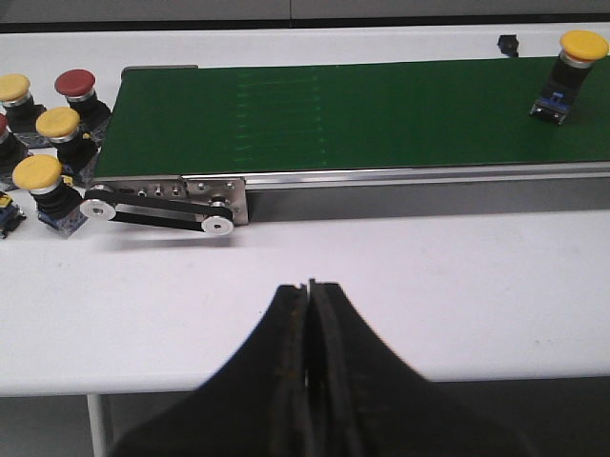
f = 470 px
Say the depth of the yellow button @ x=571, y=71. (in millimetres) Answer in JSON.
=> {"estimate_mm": 403}
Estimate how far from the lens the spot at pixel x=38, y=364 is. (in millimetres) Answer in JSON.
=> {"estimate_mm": 370}
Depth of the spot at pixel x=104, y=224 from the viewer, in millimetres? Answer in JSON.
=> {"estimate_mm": 454}
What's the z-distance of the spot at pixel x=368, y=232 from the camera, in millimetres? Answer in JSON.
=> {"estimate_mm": 449}
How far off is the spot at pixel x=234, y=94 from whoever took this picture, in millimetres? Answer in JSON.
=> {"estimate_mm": 464}
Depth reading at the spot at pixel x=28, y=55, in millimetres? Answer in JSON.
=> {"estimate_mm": 615}
